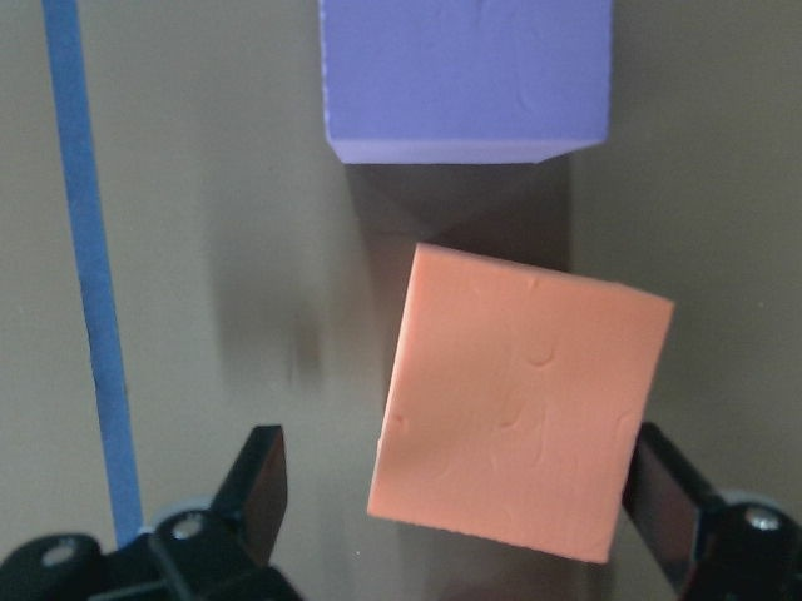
What's the offset between my fingertips and the orange block, per axis of my own frame? I need it in inches. Reply in plain English.
Answer:
Travel 0.6 inches to the right, 1.0 inches up and 0.7 inches back.
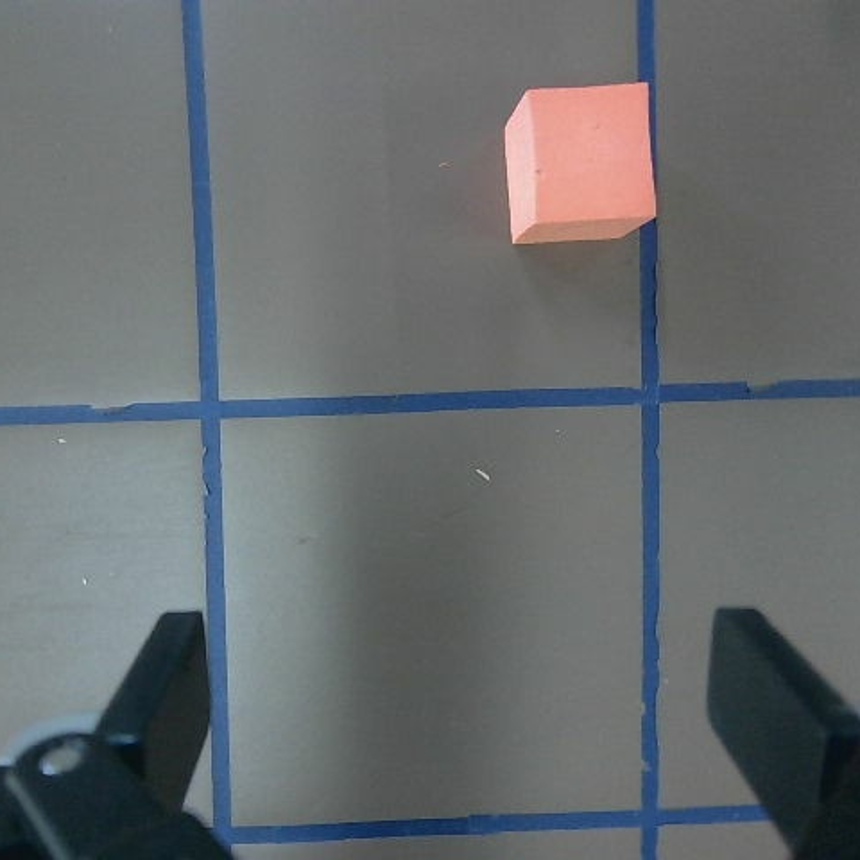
What's the offset between my fingertips and the orange block, per axis of my own frame? I need it in inches. Reply in plain English.
Answer:
Travel 2.7 inches to the right, 4.6 inches up and 10.4 inches forward.
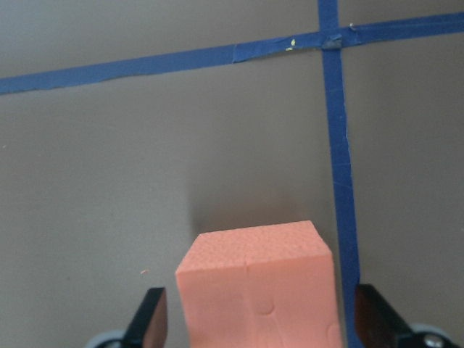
What's the offset between my fingertips and the orange block, per axis of my own frame? I need it in inches. Reply in plain English.
Answer:
Travel 0.1 inches to the left, 0.9 inches up and 1.5 inches back.
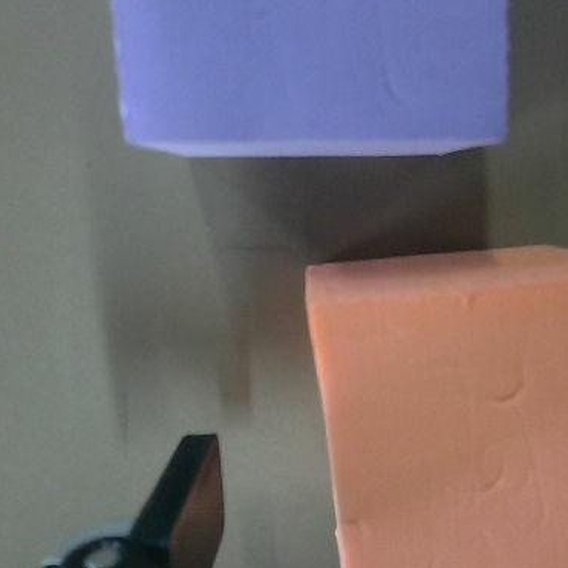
What's the offset between my fingertips and the orange block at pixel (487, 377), per axis of my own frame? I need it in inches. Reply in plain English.
Answer:
Travel 0.3 inches to the right, 1.1 inches up and 1.2 inches back.
